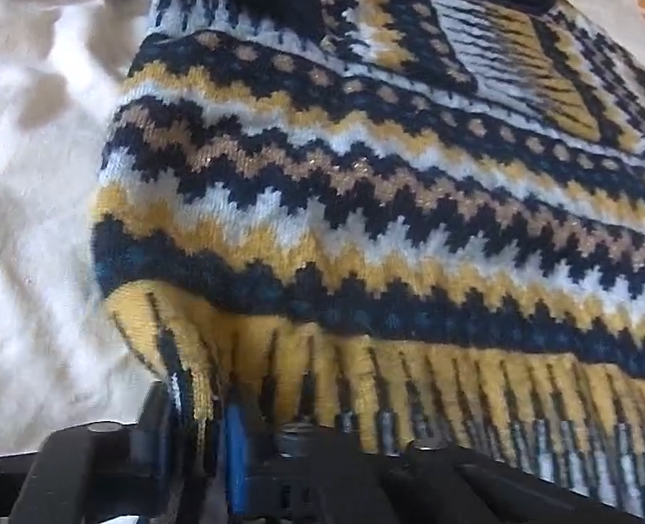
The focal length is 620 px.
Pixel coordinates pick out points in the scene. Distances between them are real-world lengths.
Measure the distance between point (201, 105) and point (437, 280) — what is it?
0.332ft

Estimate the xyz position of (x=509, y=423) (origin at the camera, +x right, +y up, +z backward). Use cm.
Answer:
(6.3, -5.2, -19.4)

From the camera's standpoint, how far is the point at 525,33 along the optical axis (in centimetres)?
37.2

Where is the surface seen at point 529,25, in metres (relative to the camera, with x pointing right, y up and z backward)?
(0.143, 0.154, -0.377)

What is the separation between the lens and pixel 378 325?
0.635 feet

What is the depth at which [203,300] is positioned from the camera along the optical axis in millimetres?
165

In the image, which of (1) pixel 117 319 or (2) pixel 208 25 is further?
(2) pixel 208 25

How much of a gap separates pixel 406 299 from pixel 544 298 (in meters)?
0.07

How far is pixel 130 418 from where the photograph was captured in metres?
0.14

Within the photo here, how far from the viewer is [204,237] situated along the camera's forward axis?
0.18 m

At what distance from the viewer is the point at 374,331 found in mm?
191

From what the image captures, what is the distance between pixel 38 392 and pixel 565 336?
7.40 inches

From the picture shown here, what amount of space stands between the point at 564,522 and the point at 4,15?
0.800ft

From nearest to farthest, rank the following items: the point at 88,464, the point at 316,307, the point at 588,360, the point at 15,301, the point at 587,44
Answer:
the point at 88,464 < the point at 15,301 < the point at 316,307 < the point at 588,360 < the point at 587,44

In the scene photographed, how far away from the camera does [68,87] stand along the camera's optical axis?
0.664 feet

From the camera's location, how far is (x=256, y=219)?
19.1 centimetres

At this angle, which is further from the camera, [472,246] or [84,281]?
[472,246]

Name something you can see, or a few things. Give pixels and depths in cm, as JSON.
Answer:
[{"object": "knitted sweater", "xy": [418, 168], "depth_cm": 24.2}]
